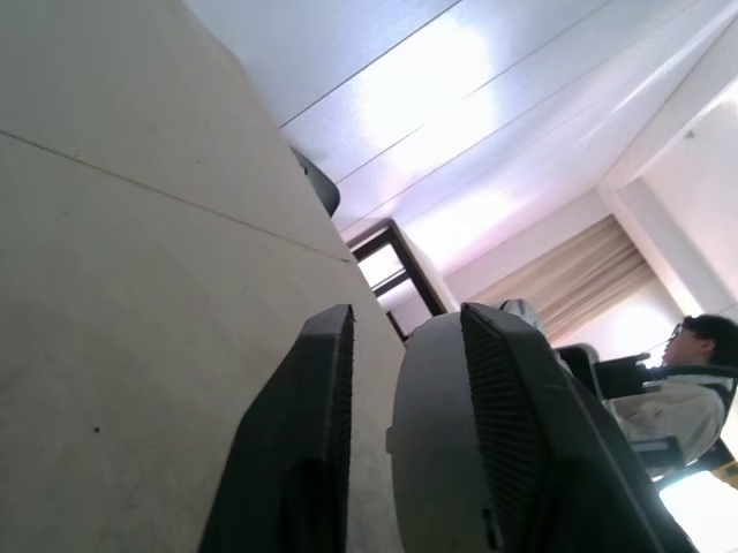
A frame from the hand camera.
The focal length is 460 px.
Operator: Give the depth of pixel x=456, y=33 relative to the camera. (Unit: inches) Round it.
Robot: roughly 36 inches
Operator: Give the depth of pixel x=140, y=333 relative to the camera. (Unit: inches) Round it.
Robot: roughly 7 inches
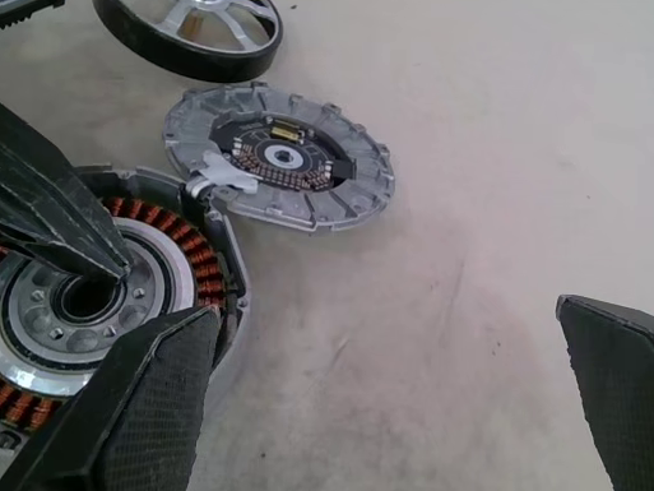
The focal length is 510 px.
Operator: Give the depth of pixel x=566, y=149 relative to the camera. (Unit: inches) Round it.
Robot: roughly 9 inches
Operator: Give the depth of pixel x=324, y=262 relative to the camera. (Unit: inches) Round it.
Robot: roughly 7 inches
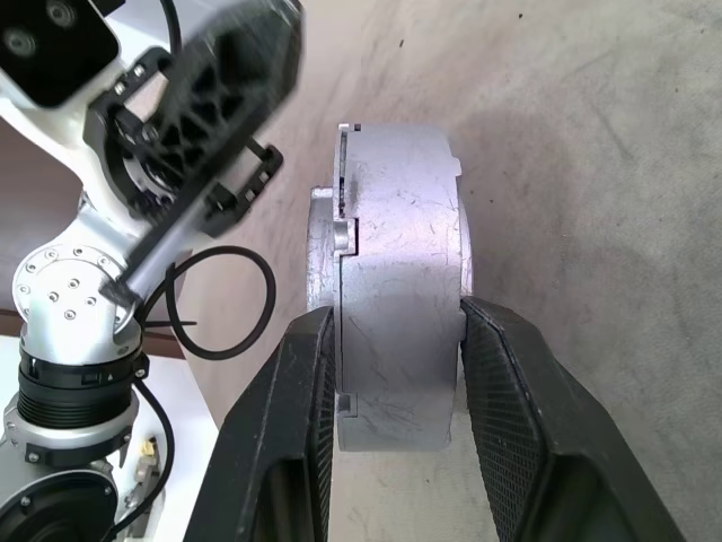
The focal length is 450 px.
Operator: Give the depth of pixel x=402, y=227 relative to the camera. (Unit: inches) Round it.
Robot: roughly 4 inches
Operator: Give the depth of pixel x=438, y=404 relative to the camera. (Unit: inches) Round it.
Robot: roughly 4 inches
